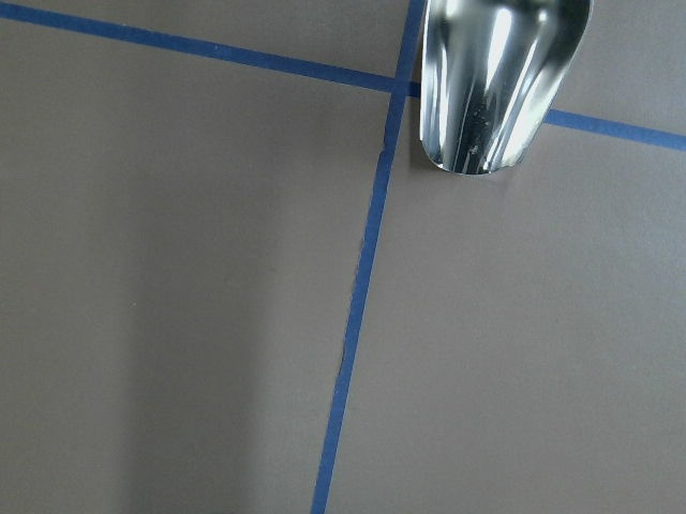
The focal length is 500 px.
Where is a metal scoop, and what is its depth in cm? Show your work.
Pixel: (522, 43)
Opposite edges: (421, 87), (558, 87)
Span in pixels = 558 - 421 = 137 px
True span ~ 8.5 cm
Depth = focal length * true span / span in pixels = 500 * 8.5 / 137 = 31.0 cm
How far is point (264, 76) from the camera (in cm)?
33.3
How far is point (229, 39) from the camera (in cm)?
33.1
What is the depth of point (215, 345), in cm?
34.5
